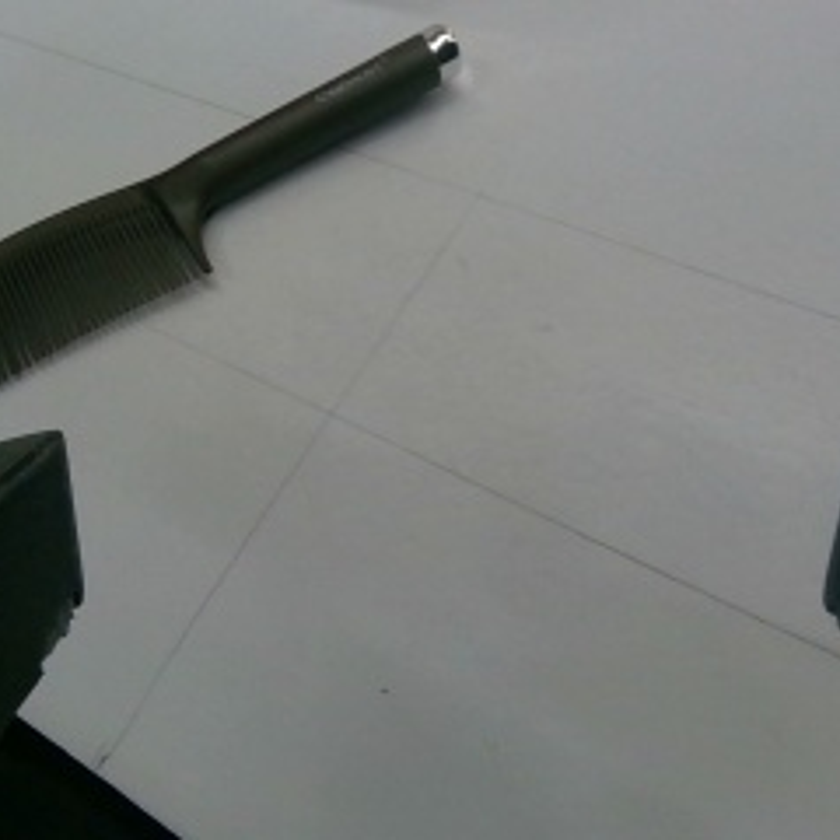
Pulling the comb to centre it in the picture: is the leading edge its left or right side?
right
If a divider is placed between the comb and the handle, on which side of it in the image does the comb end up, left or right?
left
